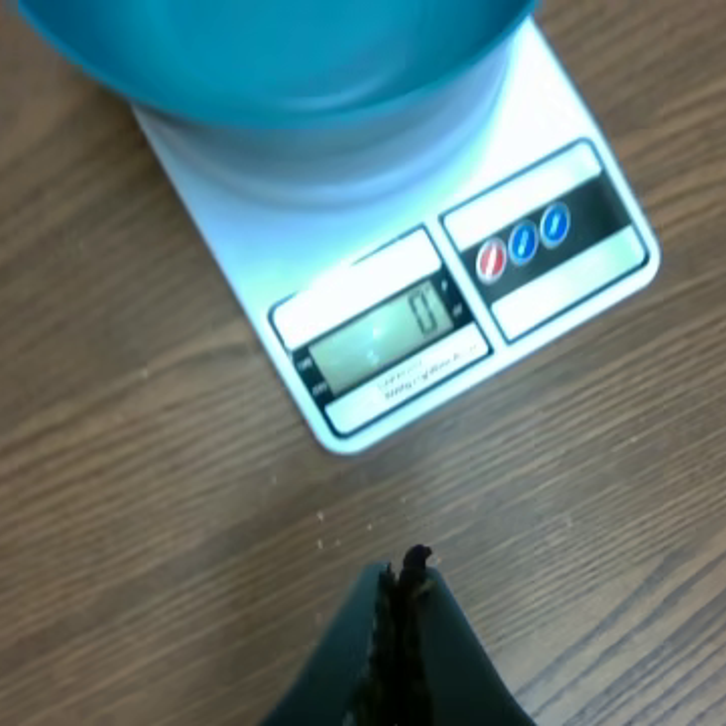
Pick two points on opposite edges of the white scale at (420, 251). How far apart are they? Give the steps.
True size ≈ 15.1 cm
Edges: (233, 289), (579, 97)
Size in pixels = √((579 − 233)² + (289 − 97)²) = 396 px
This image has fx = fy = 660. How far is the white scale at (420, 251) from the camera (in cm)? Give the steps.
Distance = focal length × true size ÷ size in pixels = 660 × 15.1 ÷ 396 = 25.2 cm
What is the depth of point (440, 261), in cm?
24.6
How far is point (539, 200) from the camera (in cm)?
25.0
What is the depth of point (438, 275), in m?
0.245
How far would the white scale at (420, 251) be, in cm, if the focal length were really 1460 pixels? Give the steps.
Distance = focal length × true size ÷ size in pixels = 1460 × 15.1 ÷ 396 = 55.7 cm
